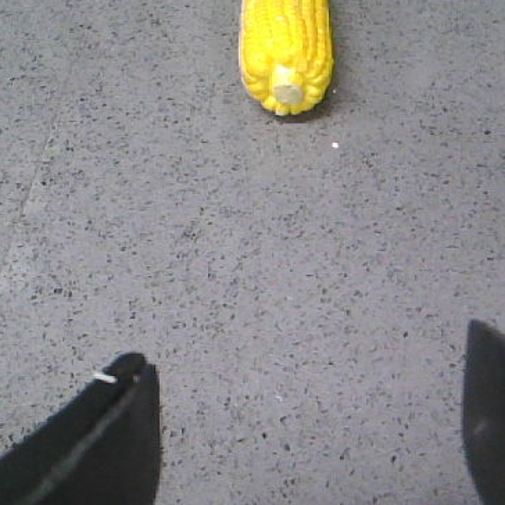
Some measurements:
To line the gripper up with the corn in its own frame, it must move 2.1 cm up.
In the photo, the corn is found to the left of the gripper.
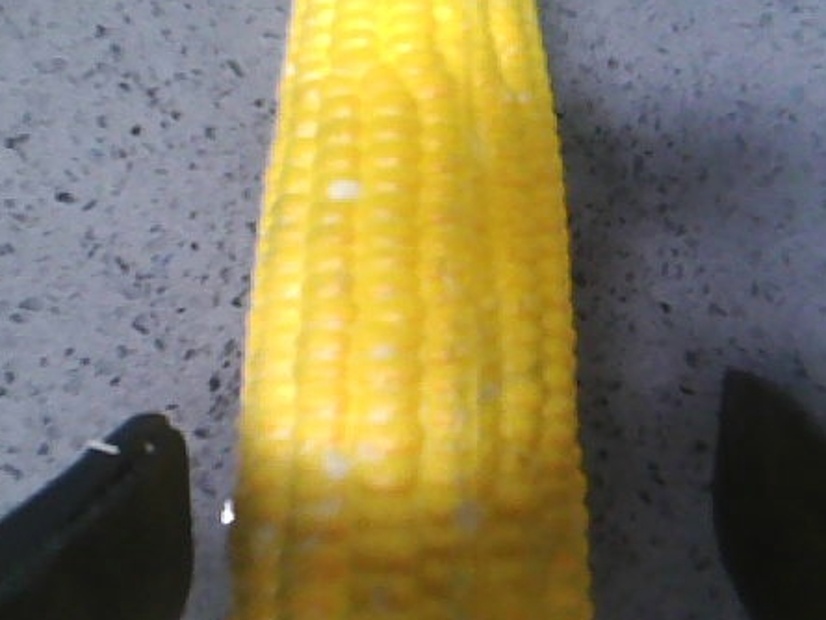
To line the gripper up with the corn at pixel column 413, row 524 in its own frame, it must move 0.3 cm down.
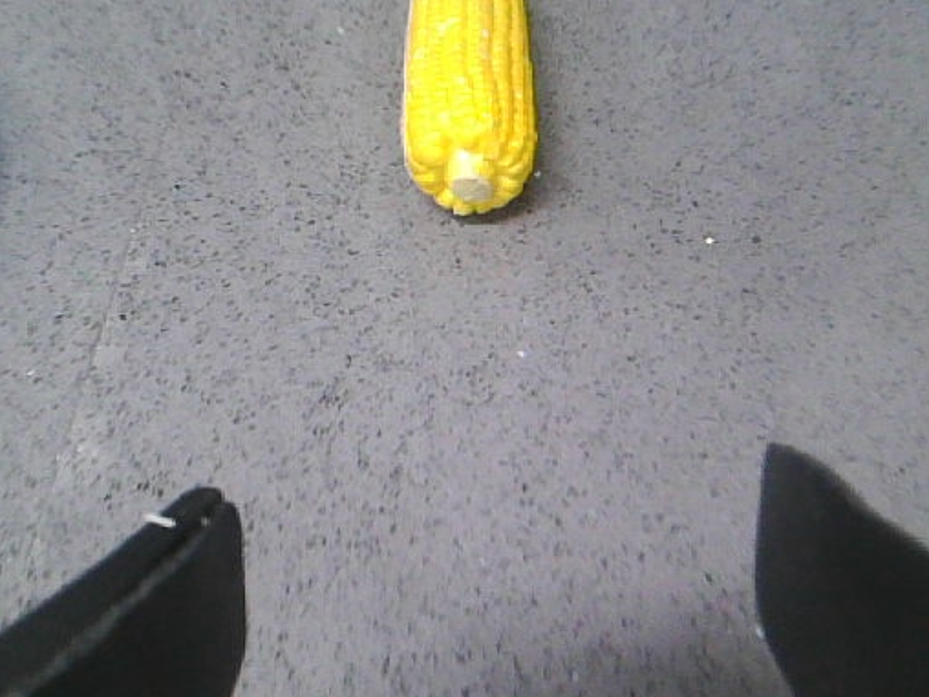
To line the gripper up with the corn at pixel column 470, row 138 in its own frame, it must move 1.4 cm up.
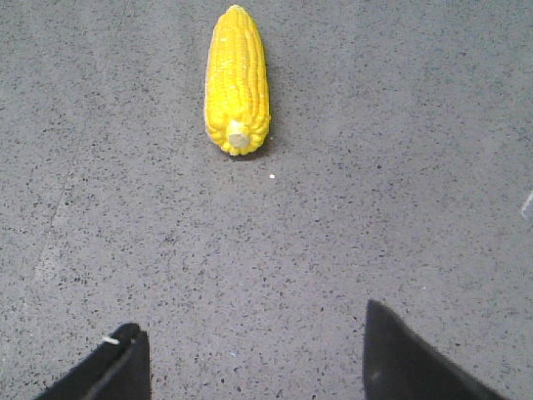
To line the gripper up with the corn in its own frame, it must move 4.0 cm up.
